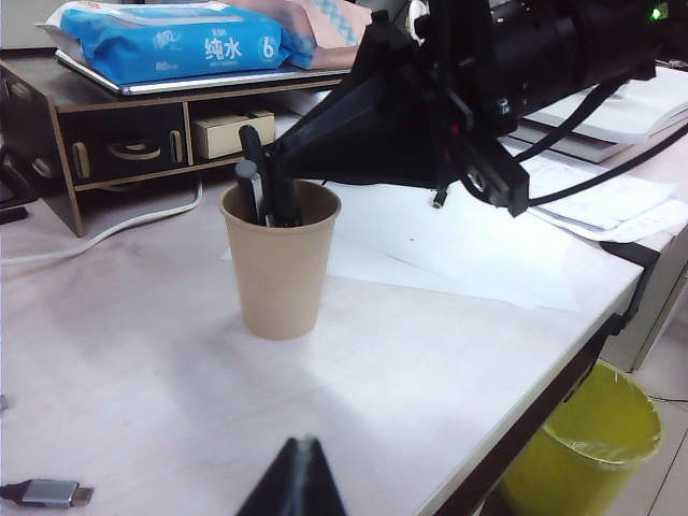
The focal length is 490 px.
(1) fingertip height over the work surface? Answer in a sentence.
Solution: I'd estimate 5.7 in.
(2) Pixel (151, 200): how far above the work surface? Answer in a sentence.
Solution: It's 0.0 in up.
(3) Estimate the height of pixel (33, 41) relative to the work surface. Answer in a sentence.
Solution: Its height is 4.7 in.
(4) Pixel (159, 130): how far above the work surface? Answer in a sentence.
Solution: It's 3.2 in up.
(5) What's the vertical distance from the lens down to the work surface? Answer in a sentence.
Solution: It's 9.0 in up.
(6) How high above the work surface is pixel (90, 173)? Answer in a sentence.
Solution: It's 2.2 in up.
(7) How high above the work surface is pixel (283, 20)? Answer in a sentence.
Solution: Its height is 6.3 in.
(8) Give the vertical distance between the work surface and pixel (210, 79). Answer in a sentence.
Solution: It's 4.6 in up.
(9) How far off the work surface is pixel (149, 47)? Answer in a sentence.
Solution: Its height is 5.8 in.
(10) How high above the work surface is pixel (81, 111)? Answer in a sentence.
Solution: Its height is 4.1 in.
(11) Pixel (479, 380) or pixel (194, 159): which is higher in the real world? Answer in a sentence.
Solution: It's pixel (194, 159).
